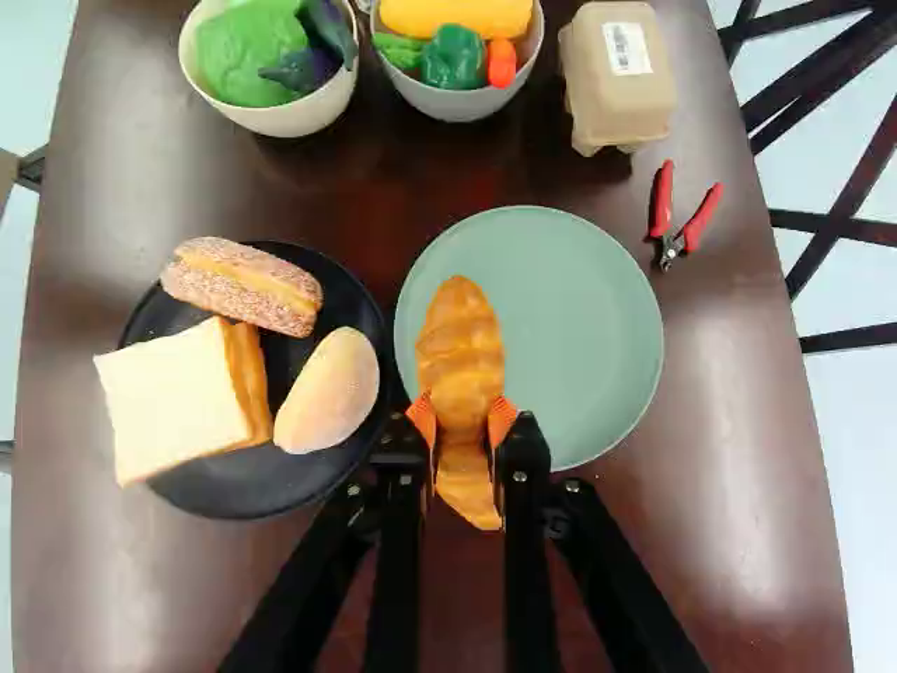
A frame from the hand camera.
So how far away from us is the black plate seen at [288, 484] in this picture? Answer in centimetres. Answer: 30.0 cm.
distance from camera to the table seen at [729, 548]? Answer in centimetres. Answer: 31.5 cm.
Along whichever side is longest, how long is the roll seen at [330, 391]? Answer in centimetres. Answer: 11.0 cm.
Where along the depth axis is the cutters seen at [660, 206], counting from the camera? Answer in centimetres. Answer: 35.4 cm.
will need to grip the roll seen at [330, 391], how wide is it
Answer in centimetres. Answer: 6.5 cm.
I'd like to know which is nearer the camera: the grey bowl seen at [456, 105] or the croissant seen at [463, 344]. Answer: The croissant.
